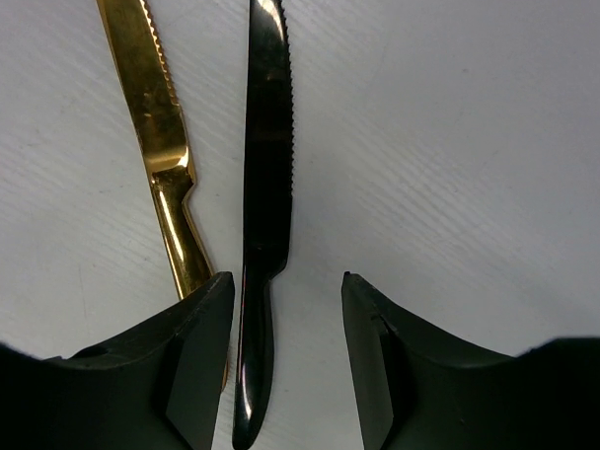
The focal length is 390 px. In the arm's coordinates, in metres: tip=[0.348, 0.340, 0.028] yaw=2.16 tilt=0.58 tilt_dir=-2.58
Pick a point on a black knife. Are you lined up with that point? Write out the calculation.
Black knife: at (266, 169)
Where the gripper would land: (285, 264)
Error right in the image ~ -0.008 m
Error up in the image ~ 0.040 m
Image right, in the arm's axes = (cos(yaw), sin(yaw)) = (cos(2.16), sin(2.16)) = (-0.556, 0.831)
Image up, in the arm's axes = (-sin(yaw), cos(yaw)) = (-0.831, -0.556)
Move = error right * image right + error up * image up = -0.008 * (-0.556, 0.831) + 0.040 * (-0.831, -0.556) = (-0.029, -0.029) m
New position = tip + move = (0.348, 0.340) + (-0.029, -0.029) = (0.319, 0.311) m
Distance to move = sqrt((-0.029)**2 + (-0.029)**2) = 0.041 m
Lined up (within 0.02 m)? 0.041 >= 0.02, so no
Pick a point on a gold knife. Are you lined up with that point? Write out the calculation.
Gold knife: at (159, 120)
Where the gripper would land: (285, 264)
Error right in the image ~ -0.048 m
Error up in the image ~ 0.060 m
Image right, in the arm's axes = (cos(yaw), sin(yaw)) = (cos(2.16), sin(2.16)) = (-0.556, 0.831)
Image up, in the arm's axes = (-sin(yaw), cos(yaw)) = (-0.831, -0.556)
Move = error right * image right + error up * image up = -0.048 * (-0.556, 0.831) + 0.060 * (-0.831, -0.556) = (-0.023, -0.073) m
New position = tip + move = (0.348, 0.340) + (-0.023, -0.073) = (0.325, 0.267) m
Distance to move = sqrt((-0.023)**2 + (-0.073)**2) = 0.077 m
Lined up (within 0.02 m)? 0.077 >= 0.02, so no
